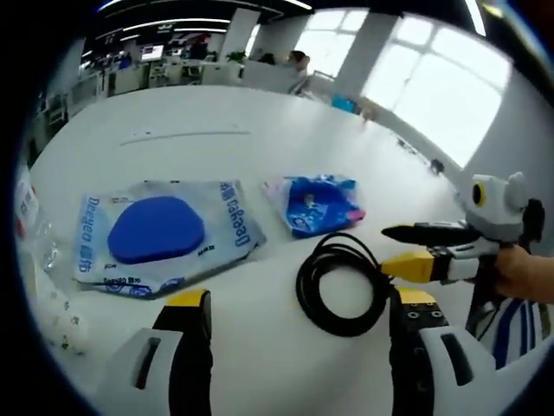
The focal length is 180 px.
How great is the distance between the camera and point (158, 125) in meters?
0.287

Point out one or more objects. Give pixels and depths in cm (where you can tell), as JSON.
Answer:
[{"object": "black cable coil", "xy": [339, 283]}, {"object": "blue tissue pack", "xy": [317, 204], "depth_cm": 25.2}, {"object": "clear sponge packet", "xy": [160, 236]}]

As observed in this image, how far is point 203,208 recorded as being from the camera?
0.183 m

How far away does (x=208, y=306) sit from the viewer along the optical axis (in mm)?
94

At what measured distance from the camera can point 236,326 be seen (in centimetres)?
12.4

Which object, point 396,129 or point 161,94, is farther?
point 396,129

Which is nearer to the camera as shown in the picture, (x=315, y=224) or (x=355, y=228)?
(x=315, y=224)

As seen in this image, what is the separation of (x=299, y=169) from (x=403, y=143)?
47.09 inches

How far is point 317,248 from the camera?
200 millimetres

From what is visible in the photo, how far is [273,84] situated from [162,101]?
1.190m

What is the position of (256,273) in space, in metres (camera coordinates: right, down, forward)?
(-0.036, 0.056, 0.165)

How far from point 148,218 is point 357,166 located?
435 millimetres

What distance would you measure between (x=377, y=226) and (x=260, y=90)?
879 mm

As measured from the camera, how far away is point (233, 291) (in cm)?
14.5

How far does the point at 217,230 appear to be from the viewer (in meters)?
0.174

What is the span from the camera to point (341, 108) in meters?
1.636

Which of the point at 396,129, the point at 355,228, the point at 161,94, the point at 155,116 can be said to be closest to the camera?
the point at 355,228

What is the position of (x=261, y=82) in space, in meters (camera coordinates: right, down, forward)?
(-0.275, -1.075, 1.211)
